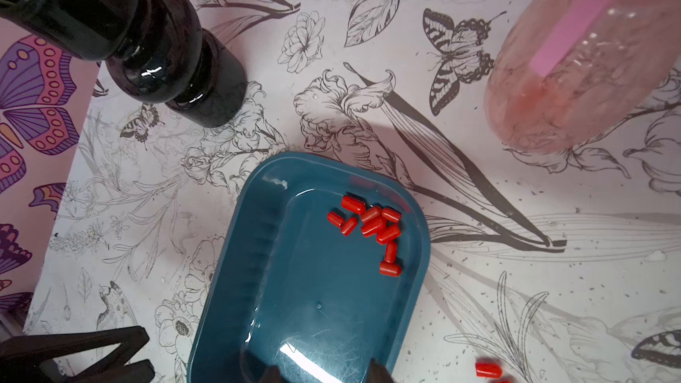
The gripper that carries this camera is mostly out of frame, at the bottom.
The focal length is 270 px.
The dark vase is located 28.2 centimetres from the end effector's fingertips.
